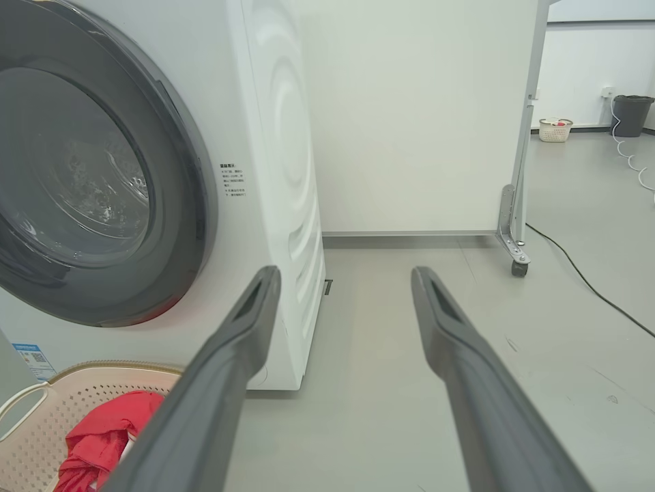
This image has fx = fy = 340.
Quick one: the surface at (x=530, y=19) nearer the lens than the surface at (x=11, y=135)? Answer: no
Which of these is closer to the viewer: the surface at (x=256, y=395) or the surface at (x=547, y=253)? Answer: the surface at (x=256, y=395)
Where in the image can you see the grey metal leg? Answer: (x=507, y=212)
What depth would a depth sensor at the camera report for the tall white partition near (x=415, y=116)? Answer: about 97.4 centimeters
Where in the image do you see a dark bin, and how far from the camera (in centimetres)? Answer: (x=637, y=115), 253.0 centimeters
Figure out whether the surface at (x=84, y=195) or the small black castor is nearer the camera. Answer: the surface at (x=84, y=195)
